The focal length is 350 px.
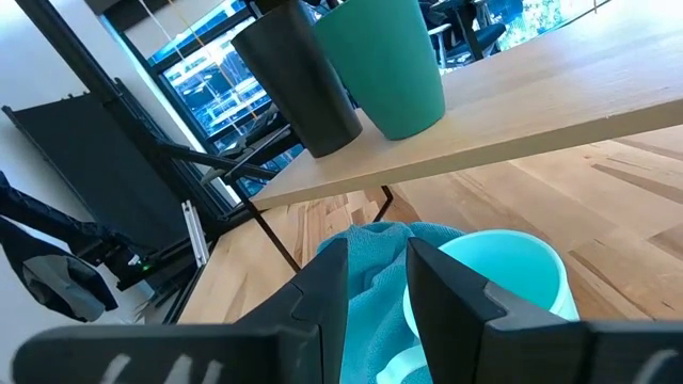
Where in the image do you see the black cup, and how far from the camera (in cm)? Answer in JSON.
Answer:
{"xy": [299, 79], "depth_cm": 30.7}

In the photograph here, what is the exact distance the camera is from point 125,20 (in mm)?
3053

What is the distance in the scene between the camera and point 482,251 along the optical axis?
0.227 m

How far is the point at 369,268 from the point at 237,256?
384mm

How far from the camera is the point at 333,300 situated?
0.069 m

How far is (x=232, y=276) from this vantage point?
0.578 m

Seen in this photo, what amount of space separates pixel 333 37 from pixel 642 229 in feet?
0.949

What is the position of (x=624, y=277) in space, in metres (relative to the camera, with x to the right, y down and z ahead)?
(0.205, 0.064, 0.254)

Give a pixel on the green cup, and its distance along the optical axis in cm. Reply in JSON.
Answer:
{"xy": [390, 64], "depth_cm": 24.6}

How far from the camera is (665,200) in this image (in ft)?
0.953

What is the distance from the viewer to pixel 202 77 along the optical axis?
3.337 metres

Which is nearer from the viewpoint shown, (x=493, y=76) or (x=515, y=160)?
(x=493, y=76)

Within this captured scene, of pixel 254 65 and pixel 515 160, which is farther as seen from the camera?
pixel 515 160

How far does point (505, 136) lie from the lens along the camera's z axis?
0.193 m

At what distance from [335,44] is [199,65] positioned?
354.3 centimetres

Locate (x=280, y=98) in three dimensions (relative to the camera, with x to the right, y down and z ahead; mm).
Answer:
(-63, -87, 322)

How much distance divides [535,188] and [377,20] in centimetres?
27.3

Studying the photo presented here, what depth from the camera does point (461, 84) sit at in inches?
12.55

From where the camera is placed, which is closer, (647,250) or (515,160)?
(647,250)
